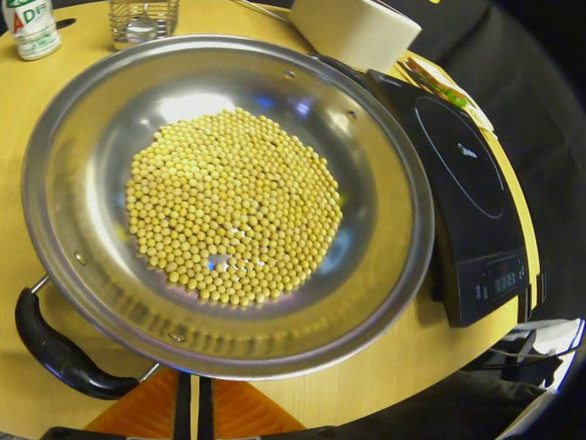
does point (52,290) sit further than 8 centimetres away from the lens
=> yes
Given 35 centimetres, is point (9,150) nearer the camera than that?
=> yes
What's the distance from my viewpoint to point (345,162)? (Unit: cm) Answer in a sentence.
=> In this image, the depth of point (345,162) is roughly 24 centimetres.
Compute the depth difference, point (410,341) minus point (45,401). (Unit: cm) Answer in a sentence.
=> How much farther point (410,341) is than point (45,401) from the camera: 15 centimetres.
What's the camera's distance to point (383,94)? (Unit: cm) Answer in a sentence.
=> The camera is separated from point (383,94) by 32 centimetres.
